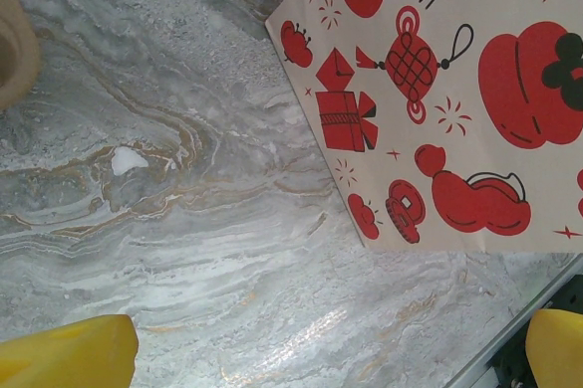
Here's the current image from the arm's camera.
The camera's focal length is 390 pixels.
### Is the bag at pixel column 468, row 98 sitting left or right of the fingertips?
right

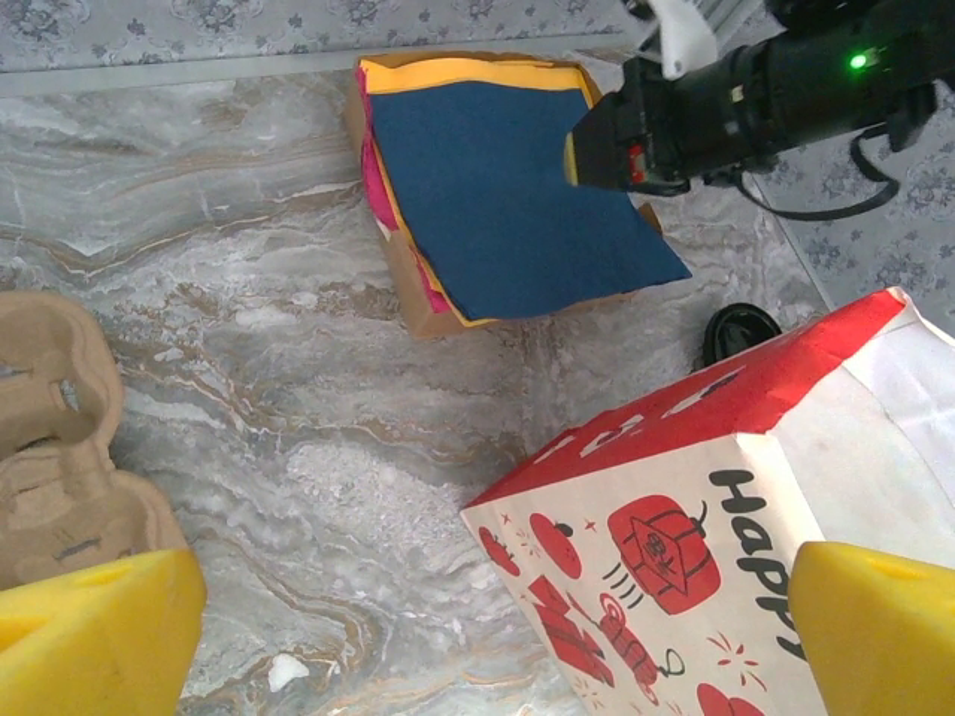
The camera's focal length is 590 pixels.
### Is the bag at pixel column 672, row 522 sitting left or right of the fingertips?
right

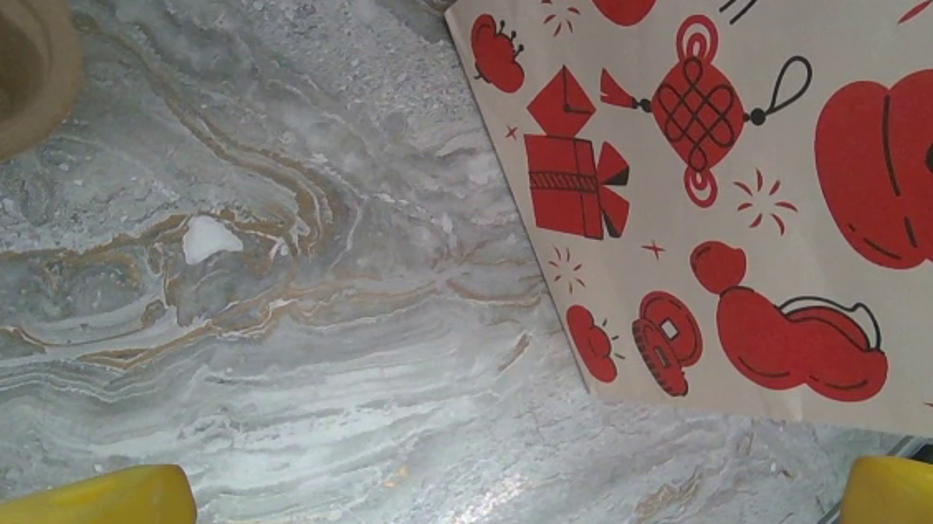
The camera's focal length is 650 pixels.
### Is the bag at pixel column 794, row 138 sitting left or right of the fingertips?
right

